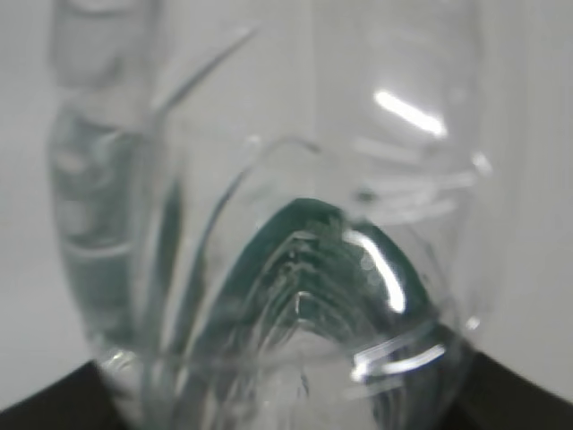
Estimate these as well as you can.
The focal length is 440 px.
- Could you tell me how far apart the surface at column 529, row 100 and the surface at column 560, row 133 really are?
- about 3.2 cm
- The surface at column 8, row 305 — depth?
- about 33.3 cm
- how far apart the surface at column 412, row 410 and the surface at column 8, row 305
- about 34.3 cm
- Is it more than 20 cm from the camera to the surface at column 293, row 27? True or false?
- true
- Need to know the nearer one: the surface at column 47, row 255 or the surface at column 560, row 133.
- the surface at column 560, row 133
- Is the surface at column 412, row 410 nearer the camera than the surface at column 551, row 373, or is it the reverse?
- the surface at column 412, row 410
